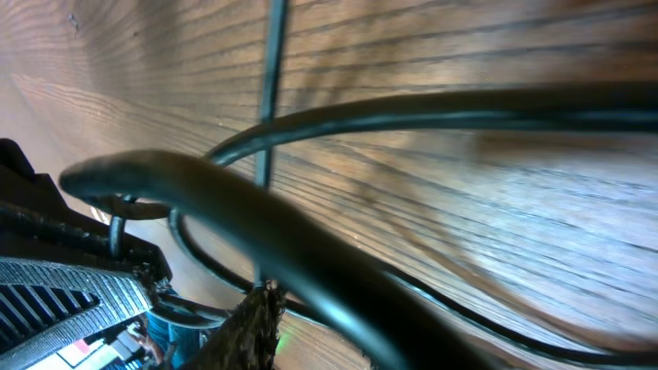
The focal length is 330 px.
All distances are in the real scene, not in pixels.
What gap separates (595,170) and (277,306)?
0.088m

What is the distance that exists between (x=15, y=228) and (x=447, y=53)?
5.33 inches

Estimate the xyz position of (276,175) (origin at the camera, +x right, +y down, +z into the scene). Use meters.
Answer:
(-0.026, -0.004, 0.176)

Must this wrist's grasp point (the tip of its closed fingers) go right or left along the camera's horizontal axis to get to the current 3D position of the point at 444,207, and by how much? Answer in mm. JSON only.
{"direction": "right", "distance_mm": 41}

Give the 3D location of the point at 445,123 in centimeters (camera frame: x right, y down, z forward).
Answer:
(3.4, -1.7, 9.4)

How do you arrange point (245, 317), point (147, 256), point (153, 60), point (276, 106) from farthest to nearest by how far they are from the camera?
point (153, 60)
point (276, 106)
point (147, 256)
point (245, 317)

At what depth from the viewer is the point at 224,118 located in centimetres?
17.9

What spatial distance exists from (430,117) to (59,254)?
11.3 centimetres

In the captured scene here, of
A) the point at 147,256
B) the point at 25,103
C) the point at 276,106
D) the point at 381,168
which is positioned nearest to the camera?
the point at 147,256

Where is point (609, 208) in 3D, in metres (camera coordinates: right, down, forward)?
(0.071, 0.006, 0.082)

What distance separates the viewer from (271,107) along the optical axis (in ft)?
0.485

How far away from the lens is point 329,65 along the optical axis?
115mm

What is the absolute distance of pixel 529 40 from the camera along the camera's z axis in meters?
0.075

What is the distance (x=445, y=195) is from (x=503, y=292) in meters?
0.042

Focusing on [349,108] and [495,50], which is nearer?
[495,50]

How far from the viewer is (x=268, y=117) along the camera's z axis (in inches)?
6.02

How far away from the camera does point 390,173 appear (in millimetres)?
123

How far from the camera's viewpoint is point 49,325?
10.5 centimetres

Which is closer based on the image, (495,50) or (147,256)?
(495,50)

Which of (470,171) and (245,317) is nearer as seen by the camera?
(245,317)

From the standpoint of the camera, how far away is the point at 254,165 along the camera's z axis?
0.596 feet

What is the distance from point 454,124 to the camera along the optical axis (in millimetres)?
93

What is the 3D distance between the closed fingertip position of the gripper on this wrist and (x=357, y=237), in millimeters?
66

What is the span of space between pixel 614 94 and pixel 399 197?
7.0cm

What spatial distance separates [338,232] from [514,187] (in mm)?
89

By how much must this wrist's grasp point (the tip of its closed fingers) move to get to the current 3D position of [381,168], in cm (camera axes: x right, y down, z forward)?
(2.1, -4.1, 3.0)

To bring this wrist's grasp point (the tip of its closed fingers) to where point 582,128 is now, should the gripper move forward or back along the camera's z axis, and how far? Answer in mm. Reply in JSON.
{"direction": "back", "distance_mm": 19}
